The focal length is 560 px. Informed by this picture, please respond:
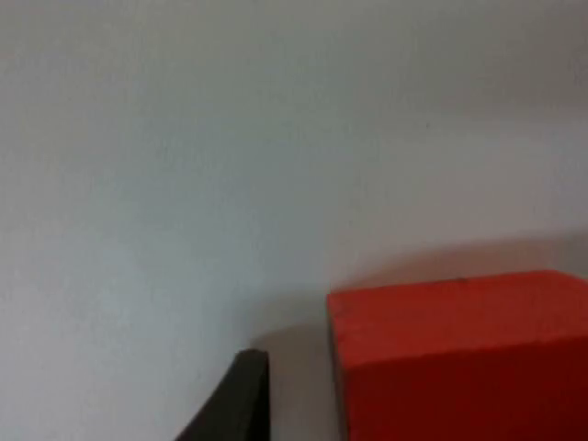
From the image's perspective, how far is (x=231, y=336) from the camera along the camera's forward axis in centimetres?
12.9

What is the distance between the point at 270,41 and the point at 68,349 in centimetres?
8.3

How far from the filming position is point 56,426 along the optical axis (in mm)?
131

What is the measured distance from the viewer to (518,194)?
126mm

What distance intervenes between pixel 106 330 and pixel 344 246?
0.190 feet

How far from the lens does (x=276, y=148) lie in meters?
0.123

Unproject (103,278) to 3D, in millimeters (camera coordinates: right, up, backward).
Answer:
(-43, -10, -128)

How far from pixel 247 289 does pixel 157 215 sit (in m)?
0.026

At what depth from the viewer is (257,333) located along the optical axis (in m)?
0.128

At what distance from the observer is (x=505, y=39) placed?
12.1 cm

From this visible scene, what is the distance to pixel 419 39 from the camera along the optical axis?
0.121 metres

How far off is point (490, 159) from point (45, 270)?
10.3 centimetres

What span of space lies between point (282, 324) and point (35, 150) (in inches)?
2.64

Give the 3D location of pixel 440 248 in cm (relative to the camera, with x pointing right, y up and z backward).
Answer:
(3.3, -0.3, -12.6)

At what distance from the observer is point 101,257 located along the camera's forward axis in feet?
0.419

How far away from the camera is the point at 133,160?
12.3cm

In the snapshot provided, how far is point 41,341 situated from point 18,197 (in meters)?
0.033

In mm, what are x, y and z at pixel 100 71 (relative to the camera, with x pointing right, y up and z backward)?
(-41, 35, -121)
